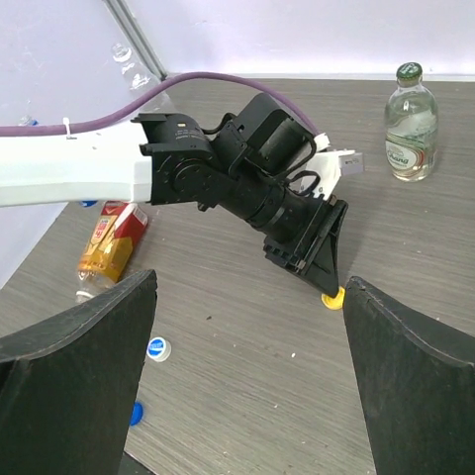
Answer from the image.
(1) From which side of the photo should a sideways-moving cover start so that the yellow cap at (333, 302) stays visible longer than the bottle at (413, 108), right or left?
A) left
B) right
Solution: B) right
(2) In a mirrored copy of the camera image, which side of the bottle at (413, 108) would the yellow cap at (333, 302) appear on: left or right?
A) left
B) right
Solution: B) right
